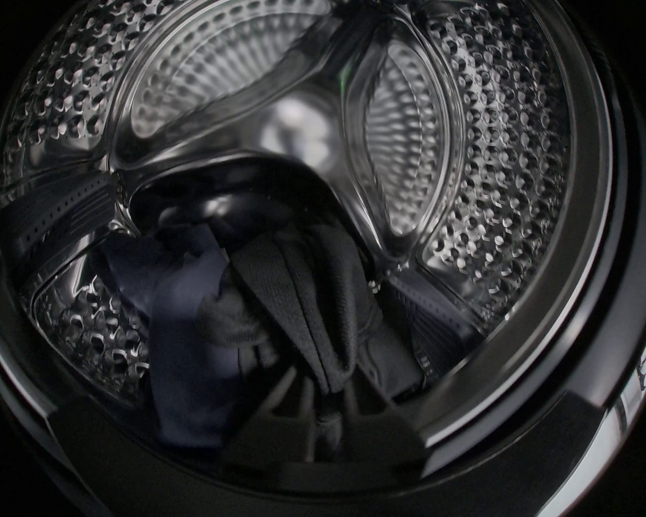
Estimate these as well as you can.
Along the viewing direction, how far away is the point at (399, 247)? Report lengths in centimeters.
28.0 cm.
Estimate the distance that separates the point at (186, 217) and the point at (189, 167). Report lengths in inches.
2.5 in.
